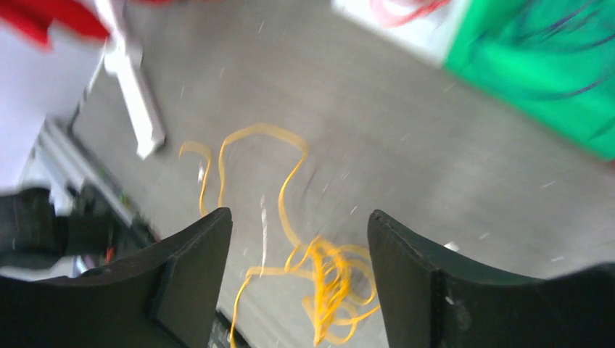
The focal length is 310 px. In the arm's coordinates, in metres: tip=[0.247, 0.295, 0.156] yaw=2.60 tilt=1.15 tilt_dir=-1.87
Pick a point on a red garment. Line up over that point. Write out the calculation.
Red garment: pixel (30, 14)
Where the gripper would land: (377, 229)
Error right in the picture ≈ -0.276 m
Error up in the picture ≈ 0.201 m
Picture right, in the arm's axes = (cos(yaw), sin(yaw)) = (cos(2.60), sin(2.60)) = (-0.857, 0.516)
Picture up, in the arm's axes = (-sin(yaw), cos(yaw)) = (-0.516, -0.857)
Move = error right × picture right + error up × picture up = -0.276 × (-0.857, 0.516) + 0.201 × (-0.516, -0.857) = (0.133, -0.315) m
Goal = tip + move = (0.247, 0.295) + (0.133, -0.315) = (0.380, -0.020) m
Distance to move = √(0.133² + (-0.315)²) = 0.342 m
Lined up before the move (within 0.02 m)? 0.342 ≥ 0.02, so no
